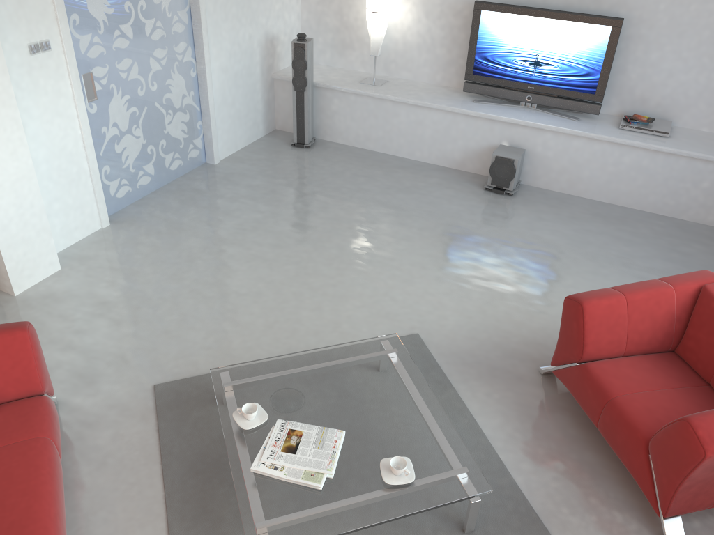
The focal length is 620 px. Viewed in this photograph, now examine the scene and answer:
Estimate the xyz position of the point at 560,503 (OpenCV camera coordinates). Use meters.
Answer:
(1.01, 1.17, 3.07)

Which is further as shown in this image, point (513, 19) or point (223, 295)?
point (513, 19)

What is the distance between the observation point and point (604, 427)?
10.5 ft

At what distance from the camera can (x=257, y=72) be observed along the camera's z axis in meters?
6.58

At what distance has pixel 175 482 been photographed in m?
3.08

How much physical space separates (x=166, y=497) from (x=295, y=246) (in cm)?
244

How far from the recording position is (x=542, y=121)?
5847 millimetres

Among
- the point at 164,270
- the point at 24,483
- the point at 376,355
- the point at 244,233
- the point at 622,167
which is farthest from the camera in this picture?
the point at 622,167

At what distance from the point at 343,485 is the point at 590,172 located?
14.0 feet

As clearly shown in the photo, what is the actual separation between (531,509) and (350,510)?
0.97m

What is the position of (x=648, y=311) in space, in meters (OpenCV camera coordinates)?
(1.60, 0.24, 3.41)

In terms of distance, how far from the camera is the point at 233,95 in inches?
249

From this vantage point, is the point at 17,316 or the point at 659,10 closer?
the point at 17,316

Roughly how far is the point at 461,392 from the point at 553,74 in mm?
3636

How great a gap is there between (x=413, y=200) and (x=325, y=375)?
2813mm

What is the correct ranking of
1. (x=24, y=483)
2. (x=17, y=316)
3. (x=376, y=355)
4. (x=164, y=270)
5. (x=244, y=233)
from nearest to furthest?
1. (x=24, y=483)
2. (x=376, y=355)
3. (x=17, y=316)
4. (x=164, y=270)
5. (x=244, y=233)

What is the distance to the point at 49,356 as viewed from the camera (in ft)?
12.5

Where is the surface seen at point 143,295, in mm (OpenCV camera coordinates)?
(-1514, 196, 4394)

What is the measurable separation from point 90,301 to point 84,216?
97 centimetres

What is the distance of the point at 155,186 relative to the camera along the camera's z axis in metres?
5.75

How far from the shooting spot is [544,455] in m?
3.32

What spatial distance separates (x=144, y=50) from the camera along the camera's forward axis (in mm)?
5182
